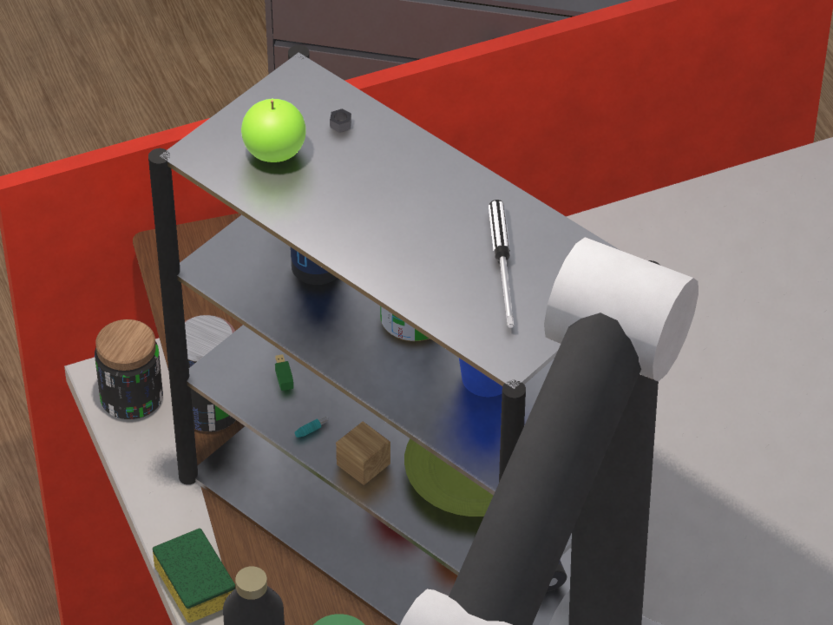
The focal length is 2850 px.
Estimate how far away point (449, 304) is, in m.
2.546
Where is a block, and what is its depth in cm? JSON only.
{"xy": [363, 452], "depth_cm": 278.7}
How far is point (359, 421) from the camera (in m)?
2.863
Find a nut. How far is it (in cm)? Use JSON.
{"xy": [340, 116], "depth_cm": 270.2}
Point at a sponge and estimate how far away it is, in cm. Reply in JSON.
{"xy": [193, 575], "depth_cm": 289.8}
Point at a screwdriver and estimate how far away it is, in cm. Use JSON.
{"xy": [501, 250], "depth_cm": 257.1}
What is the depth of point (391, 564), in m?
2.938
